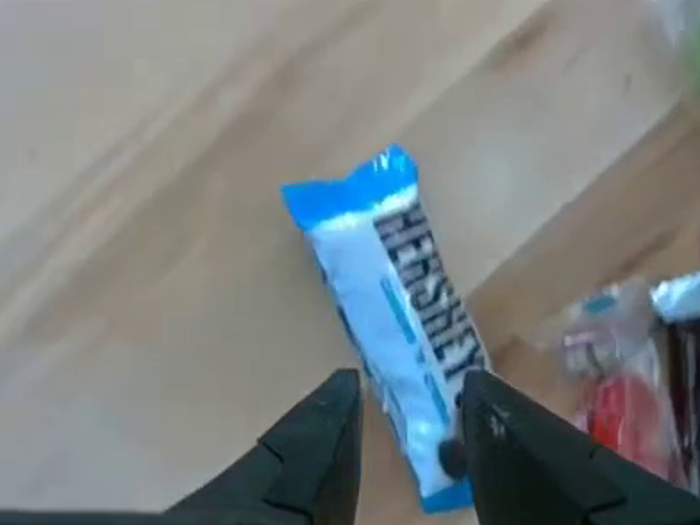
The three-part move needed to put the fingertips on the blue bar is 0.1 centimetres left, 0.8 centimetres up and 3.0 centimetres forward.
